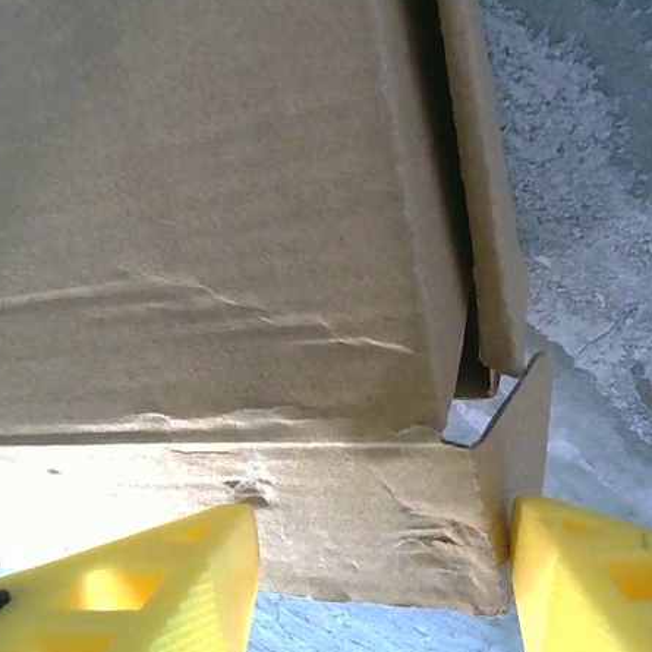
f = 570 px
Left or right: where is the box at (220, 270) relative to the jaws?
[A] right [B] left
B
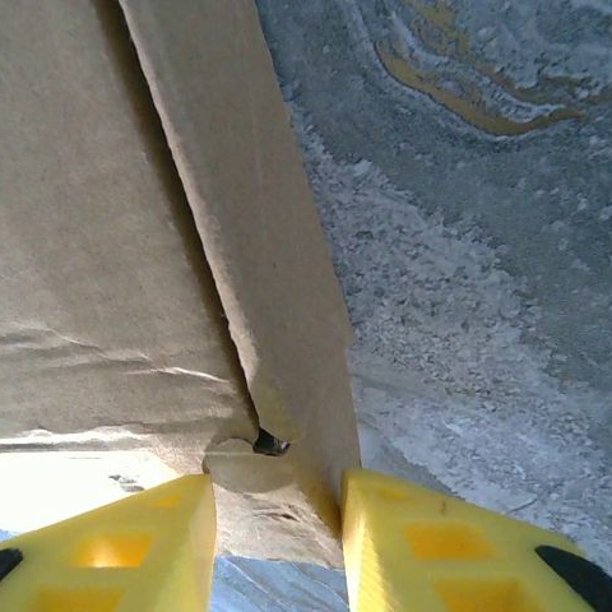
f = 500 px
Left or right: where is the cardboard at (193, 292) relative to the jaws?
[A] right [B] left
B
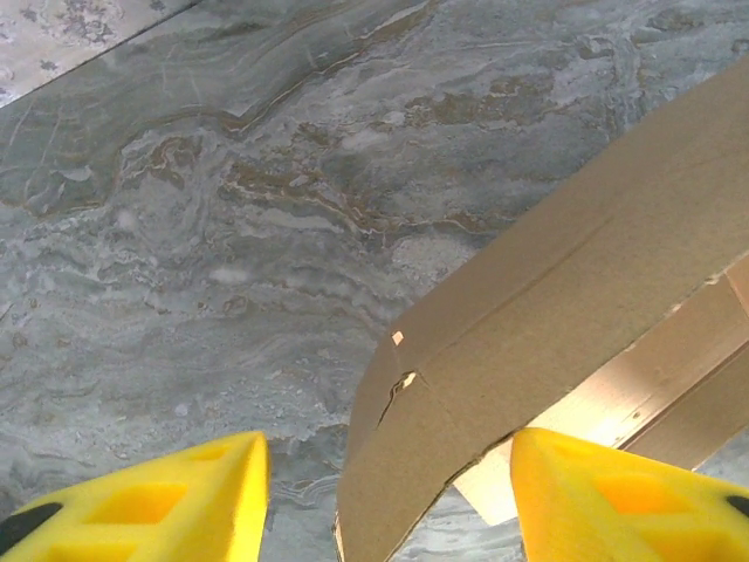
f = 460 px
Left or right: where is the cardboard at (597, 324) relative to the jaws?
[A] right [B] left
A
